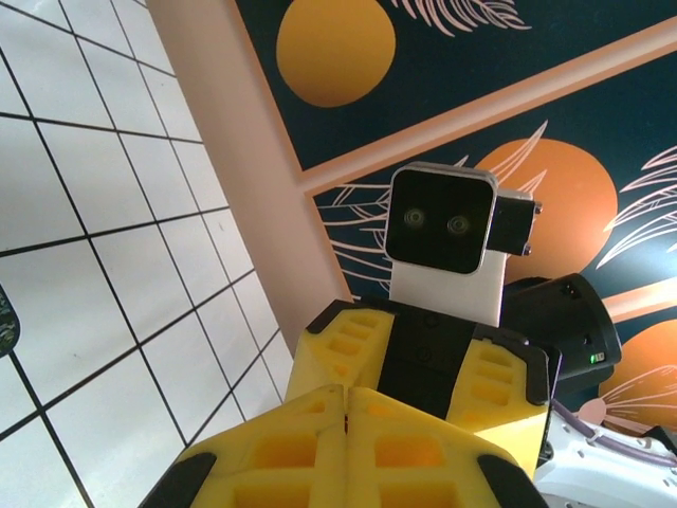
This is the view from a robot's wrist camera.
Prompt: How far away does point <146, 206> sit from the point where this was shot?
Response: Somewhere near 17.0 inches.

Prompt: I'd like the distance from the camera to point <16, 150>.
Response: Close to 12.0 inches.

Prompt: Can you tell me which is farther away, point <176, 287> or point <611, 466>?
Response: That's point <176, 287>.

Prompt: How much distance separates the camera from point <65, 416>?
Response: It's about 10.6 inches away.

